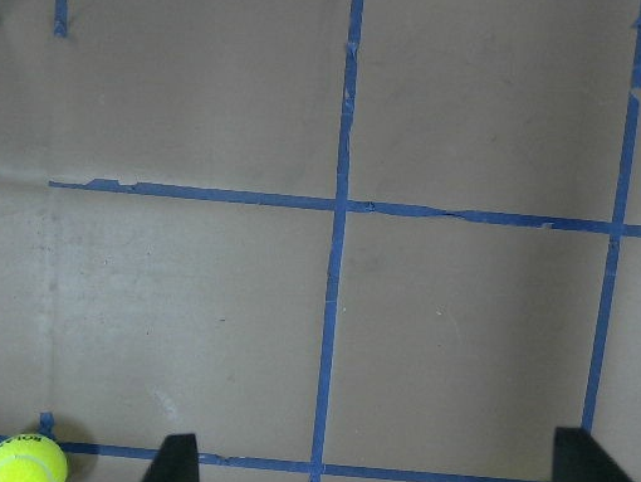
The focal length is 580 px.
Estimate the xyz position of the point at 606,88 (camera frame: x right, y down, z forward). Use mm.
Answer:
(236, -126, 472)

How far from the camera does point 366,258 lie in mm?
497

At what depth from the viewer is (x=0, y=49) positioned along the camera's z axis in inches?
18.97

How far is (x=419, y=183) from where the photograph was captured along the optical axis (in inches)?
19.17

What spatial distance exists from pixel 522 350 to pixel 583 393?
0.224ft

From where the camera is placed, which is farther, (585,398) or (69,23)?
(585,398)

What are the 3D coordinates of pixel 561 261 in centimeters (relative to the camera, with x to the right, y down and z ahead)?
(20.6, 1.7, 49.3)

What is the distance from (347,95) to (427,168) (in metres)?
0.090

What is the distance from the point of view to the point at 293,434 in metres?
0.522

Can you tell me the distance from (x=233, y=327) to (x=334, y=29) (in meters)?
0.266

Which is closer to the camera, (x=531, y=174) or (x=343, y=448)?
(x=531, y=174)

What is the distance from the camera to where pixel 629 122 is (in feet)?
1.559

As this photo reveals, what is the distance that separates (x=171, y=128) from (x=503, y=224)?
29.1 cm

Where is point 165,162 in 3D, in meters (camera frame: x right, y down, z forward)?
(-0.130, -0.066, 0.490)

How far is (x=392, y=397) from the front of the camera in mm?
514

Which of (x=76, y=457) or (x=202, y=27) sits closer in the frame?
(x=202, y=27)

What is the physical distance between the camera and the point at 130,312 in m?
0.510

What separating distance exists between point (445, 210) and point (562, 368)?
17.4 centimetres

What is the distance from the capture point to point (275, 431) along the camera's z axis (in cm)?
52.2

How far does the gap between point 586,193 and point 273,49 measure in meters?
0.288

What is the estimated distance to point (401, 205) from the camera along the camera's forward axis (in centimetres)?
49.0
